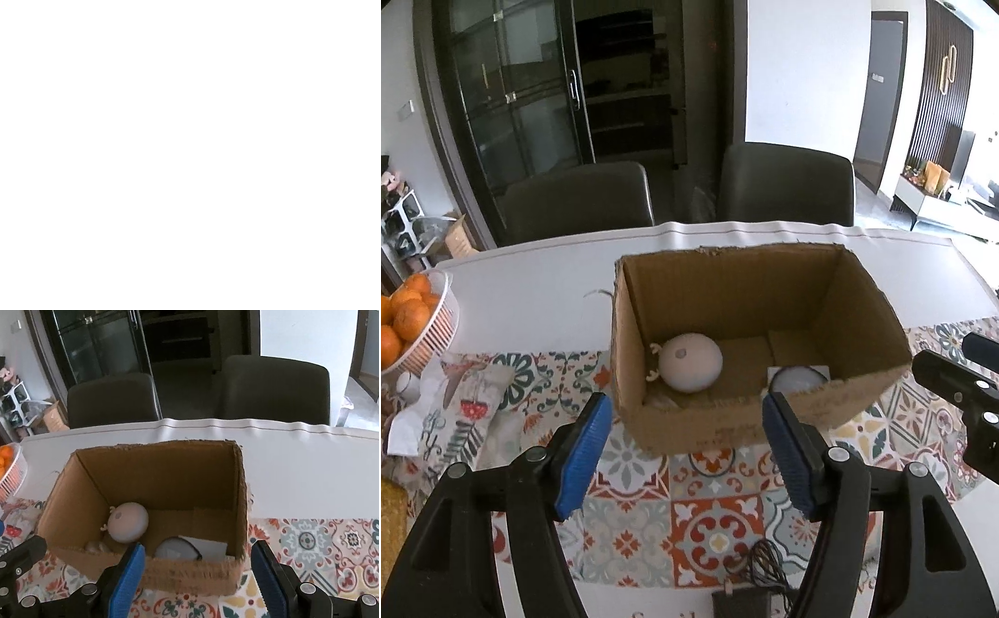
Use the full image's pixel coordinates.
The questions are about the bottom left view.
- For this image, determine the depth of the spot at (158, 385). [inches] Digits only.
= 101.4
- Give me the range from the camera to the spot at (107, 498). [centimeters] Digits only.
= 37.1
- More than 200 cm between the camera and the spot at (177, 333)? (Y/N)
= Y
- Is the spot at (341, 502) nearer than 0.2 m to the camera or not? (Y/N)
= N
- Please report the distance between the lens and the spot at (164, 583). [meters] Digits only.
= 0.233
